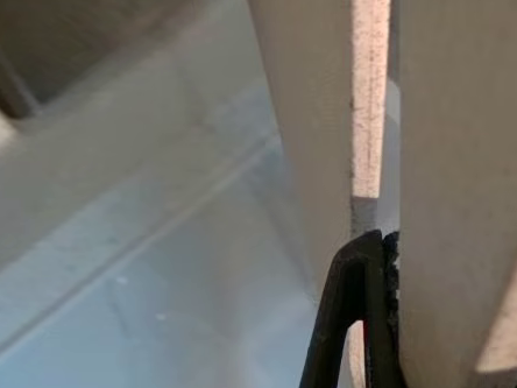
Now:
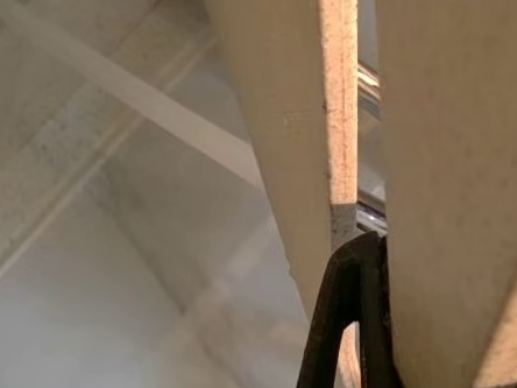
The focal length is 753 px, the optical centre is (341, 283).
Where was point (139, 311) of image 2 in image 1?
[276, 302]
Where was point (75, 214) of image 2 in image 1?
[229, 198]
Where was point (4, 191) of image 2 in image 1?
[167, 164]
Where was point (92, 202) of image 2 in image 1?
[248, 188]
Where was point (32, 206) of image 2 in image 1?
[190, 183]
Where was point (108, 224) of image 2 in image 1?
[260, 212]
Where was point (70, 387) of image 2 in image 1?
[198, 363]
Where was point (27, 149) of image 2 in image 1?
[196, 128]
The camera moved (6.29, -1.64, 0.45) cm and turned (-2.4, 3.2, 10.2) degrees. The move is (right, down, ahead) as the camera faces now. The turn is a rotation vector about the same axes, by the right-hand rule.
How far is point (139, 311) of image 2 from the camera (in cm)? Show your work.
Same point in image 1: (276, 302)
Lens distortion: small
Without the rotation = (276, 302) rotated by (2.4, -3.2, -10.2) degrees = (235, 286)
Parallax in x = 235 - 139 = 96 px
Pixels from centre = 235 - 341 = -106 px
Depth = (focal length · move right - pixels from centre · move ahead) / parallax = (753 · 6.29 - (-106) · 0.45) / 96 = (4736.37 - (-47.7)) / 96 = 4784.07 / 96 = 49.8 cm
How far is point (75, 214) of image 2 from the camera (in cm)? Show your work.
Same point in image 1: (229, 198)
Lens distortion: small
Without the rotation = (229, 198) rotated by (2.4, -3.2, -10.2) degrees = (169, 190)
Parallax in x = 169 - 75 = 94 px
Pixels from centre = 169 - 341 = -172 px
Depth = (focal length · move right - pixels from centre · move ahead) / parallax = (753 · 6.29 - (-172) · 0.45) / 94 = (4736.37 - (-77.4)) / 94 = 4813.77 / 94 = 51.2 cm
